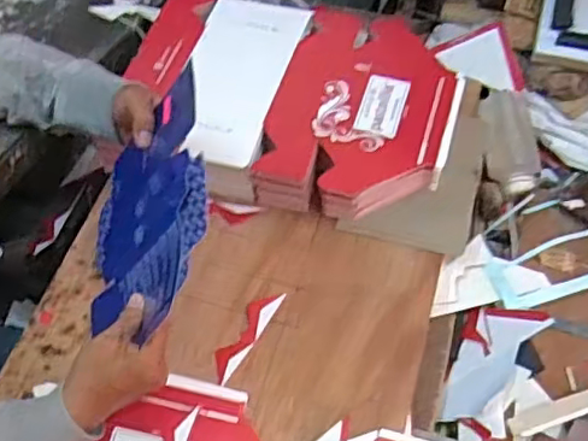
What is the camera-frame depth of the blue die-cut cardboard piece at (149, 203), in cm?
65.9
